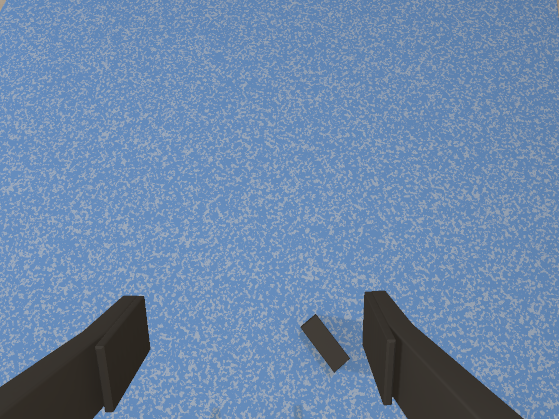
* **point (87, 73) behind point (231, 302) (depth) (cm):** 10.5
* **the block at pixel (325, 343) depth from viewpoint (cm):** 36.0
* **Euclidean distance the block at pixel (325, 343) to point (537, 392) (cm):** 23.7
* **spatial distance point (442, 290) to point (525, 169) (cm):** 19.9
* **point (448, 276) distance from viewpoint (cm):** 40.2
